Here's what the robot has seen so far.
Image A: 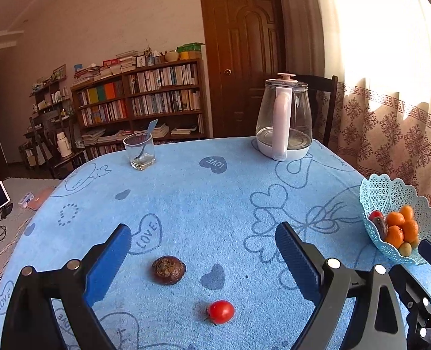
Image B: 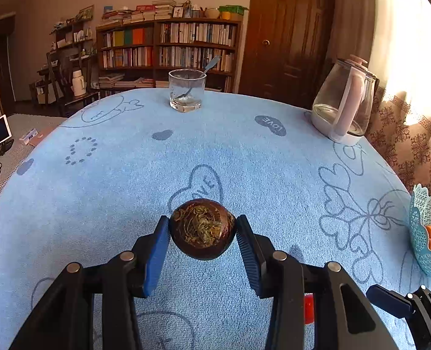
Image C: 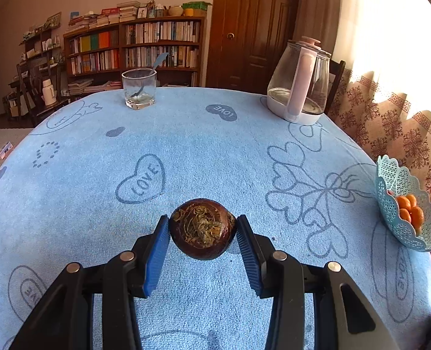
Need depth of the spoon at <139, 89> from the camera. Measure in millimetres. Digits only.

339

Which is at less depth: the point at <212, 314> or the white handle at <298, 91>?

point at <212, 314>

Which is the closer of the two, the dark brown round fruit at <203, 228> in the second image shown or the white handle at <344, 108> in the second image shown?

dark brown round fruit

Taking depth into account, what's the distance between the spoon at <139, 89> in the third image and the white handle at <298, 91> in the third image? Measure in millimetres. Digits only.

317

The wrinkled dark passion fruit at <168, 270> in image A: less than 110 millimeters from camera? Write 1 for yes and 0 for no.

0

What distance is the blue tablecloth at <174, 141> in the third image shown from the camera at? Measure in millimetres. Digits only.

278

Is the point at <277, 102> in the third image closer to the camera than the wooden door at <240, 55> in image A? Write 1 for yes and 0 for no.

1

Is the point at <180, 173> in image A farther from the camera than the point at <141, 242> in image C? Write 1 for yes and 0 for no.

1

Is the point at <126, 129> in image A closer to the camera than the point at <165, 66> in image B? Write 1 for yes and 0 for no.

0

